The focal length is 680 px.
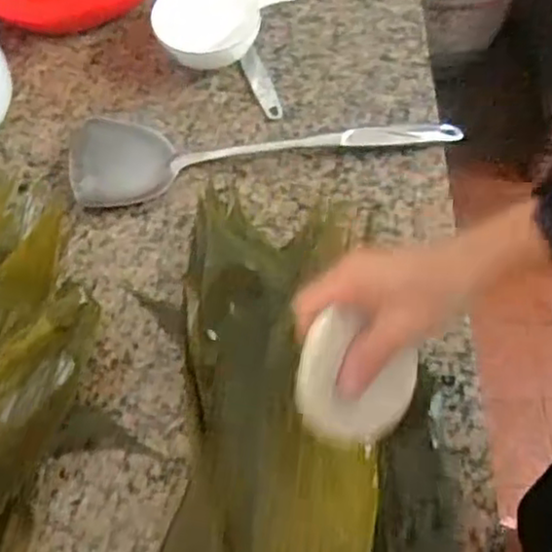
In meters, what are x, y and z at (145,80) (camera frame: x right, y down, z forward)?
(-0.137, -0.207, 0.684)

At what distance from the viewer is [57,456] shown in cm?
53.4

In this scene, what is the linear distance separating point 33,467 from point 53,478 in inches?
0.66

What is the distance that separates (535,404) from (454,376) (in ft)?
2.786

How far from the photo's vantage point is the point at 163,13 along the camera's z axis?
2.091ft

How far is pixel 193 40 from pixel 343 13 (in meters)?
0.187

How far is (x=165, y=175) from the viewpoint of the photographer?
2.063 feet

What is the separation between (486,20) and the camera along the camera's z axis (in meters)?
1.388

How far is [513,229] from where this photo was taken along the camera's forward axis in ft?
1.376

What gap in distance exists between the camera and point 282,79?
677 millimetres

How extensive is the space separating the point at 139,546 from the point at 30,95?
438 millimetres

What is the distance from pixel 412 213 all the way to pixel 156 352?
0.825 feet

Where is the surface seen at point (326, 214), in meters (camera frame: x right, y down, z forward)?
(0.045, -0.059, 0.613)

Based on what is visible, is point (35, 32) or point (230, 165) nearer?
point (230, 165)

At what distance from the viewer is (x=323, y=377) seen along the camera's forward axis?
1.453 ft

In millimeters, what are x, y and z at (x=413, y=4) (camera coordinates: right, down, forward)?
(151, -299, 712)

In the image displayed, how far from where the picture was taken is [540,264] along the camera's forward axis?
43.2cm

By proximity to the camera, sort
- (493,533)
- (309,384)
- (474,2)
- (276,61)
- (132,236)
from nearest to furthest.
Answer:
(309,384)
(493,533)
(132,236)
(276,61)
(474,2)

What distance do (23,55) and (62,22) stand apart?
5.7 cm

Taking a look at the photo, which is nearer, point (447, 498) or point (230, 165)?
point (447, 498)

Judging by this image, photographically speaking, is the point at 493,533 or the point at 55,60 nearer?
the point at 493,533

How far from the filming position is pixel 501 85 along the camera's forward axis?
1.519m

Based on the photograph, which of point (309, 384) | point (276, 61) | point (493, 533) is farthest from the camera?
point (276, 61)
